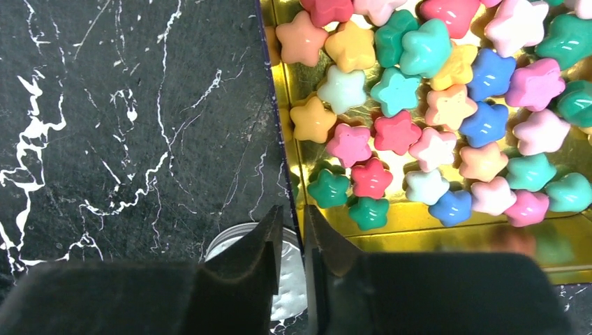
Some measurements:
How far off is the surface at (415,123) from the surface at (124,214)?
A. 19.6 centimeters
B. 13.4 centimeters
A
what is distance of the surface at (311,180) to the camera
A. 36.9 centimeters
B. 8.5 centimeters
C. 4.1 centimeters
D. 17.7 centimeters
D
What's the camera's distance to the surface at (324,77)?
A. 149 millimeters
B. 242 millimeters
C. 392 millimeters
A
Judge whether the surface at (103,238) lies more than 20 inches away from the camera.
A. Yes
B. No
B
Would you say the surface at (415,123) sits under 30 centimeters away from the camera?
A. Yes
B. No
A
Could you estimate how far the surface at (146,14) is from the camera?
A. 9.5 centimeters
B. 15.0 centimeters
B
